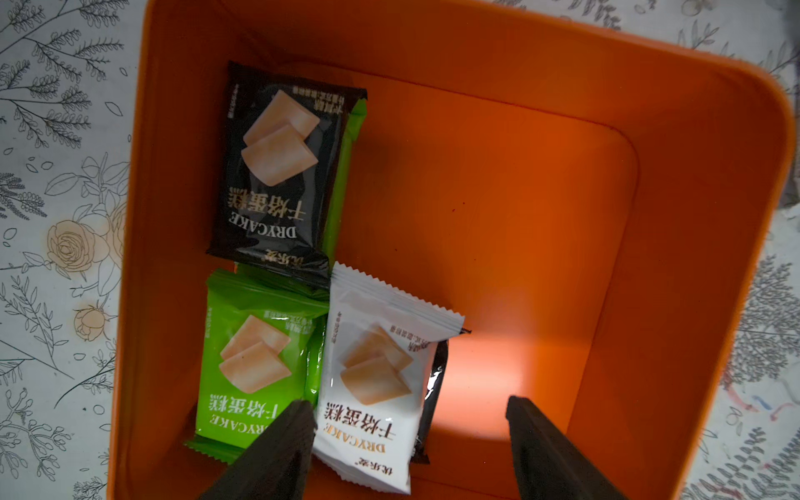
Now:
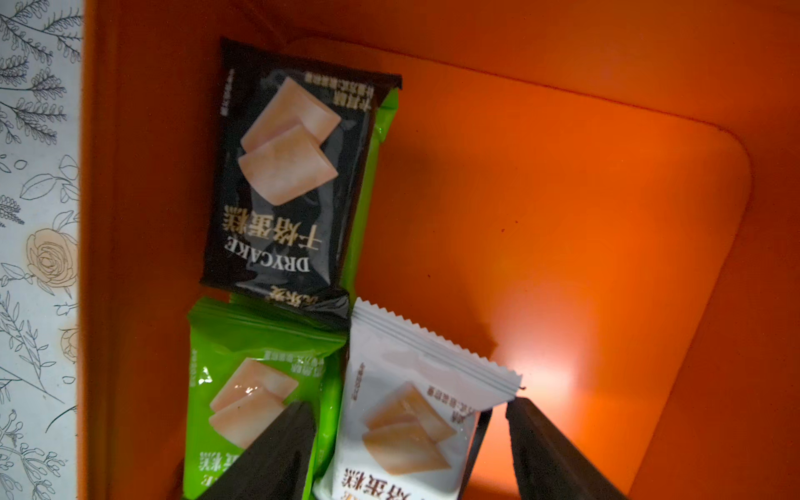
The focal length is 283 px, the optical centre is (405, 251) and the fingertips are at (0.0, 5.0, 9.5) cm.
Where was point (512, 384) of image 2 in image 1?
[457, 323]
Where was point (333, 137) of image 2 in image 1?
[314, 134]
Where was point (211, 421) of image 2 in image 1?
[221, 368]
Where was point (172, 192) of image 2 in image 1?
[190, 176]
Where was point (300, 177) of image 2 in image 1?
[288, 164]
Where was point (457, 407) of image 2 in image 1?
[413, 339]
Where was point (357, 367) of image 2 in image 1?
[335, 316]
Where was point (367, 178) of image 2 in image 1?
[342, 167]
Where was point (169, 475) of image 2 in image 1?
[183, 417]
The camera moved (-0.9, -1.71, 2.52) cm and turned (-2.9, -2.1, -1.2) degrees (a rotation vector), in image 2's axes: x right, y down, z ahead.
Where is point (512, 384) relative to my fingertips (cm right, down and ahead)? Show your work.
In image 1: (457, 323)
Lens distortion: small
Corrected for the turn = (457, 323) rotated by (2.9, 2.1, 1.2) degrees = (466, 310)
Shift in y = 310 − 384 = -74 px
Pixels from centre = 310 − 251 = 59 px
Depth = (focal length × move down − pixels from centre × move ahead) / shift = (283 × (-1.71) − 59 × 2.52) / (-74) = (-483.93 − 148.68) / (-74) = -632.61 / (-74) = 8.5 cm
Right of the camera ≈ 3.3 cm
Down from the camera ≈ 3.8 cm
Offset = (right, down, depth) − fingertips = (3.3, 3.8, 8.5) − (0.0, 5.0, 9.5) = (3.3, -1.2, -1.0) cm
Between the fingers? maybe
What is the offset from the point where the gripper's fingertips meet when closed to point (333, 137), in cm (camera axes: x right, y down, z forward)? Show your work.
In image 1: (314, 134)
Lens distortion: small, but non-square pixels can throw off triangulation
Depth by eye ≈ 8.1 cm
Right of the camera ≈ -2.1 cm
Down from the camera ≈ -3.1 cm
Offset = (right, down, depth) − fingertips = (-2.1, -3.1, 8.1) − (0.0, 5.0, 9.5) = (-2.1, -8.1, -1.4) cm
Between the fingers? no
